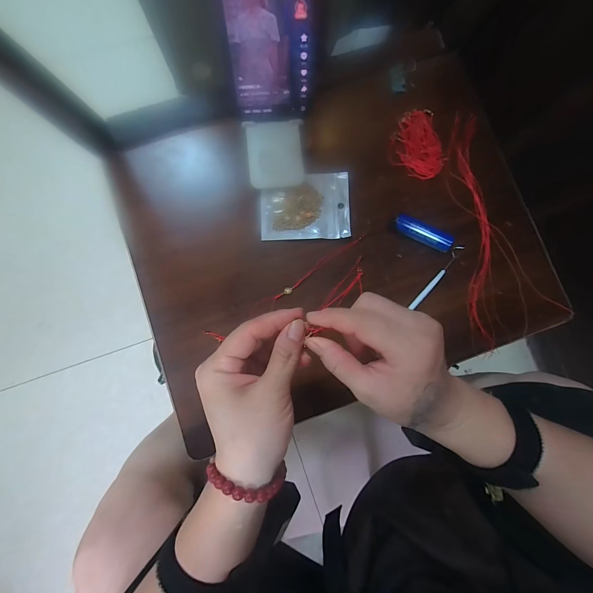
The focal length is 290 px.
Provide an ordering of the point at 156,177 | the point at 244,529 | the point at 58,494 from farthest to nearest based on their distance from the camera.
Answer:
the point at 58,494 → the point at 156,177 → the point at 244,529

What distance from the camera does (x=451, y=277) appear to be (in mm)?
352

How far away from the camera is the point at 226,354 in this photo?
0.214 meters

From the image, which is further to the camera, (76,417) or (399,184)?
(76,417)

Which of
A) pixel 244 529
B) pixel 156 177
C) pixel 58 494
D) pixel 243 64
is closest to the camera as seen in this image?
pixel 244 529

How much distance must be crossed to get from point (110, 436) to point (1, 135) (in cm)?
74.3

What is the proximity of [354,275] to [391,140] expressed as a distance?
0.601 feet

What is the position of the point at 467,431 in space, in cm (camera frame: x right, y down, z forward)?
(12.8, 10.1, 22.1)

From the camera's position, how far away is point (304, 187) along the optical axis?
358 millimetres

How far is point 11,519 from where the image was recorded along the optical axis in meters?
0.705

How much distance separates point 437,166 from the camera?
361 mm

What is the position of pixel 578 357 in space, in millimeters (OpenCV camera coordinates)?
(576, 123, 598)

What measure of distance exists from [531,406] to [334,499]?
0.584m

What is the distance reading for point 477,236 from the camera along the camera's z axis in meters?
0.357

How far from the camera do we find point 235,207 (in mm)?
369

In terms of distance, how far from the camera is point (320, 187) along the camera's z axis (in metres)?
0.359

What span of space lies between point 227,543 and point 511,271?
398mm

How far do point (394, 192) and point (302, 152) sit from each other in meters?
0.125

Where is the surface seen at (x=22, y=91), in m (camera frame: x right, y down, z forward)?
(-0.231, -0.173, 0.244)

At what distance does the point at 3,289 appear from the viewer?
740 millimetres

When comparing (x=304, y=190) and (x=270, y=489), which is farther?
(x=304, y=190)

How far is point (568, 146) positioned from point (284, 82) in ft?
2.077

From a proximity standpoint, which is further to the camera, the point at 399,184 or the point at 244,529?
the point at 399,184
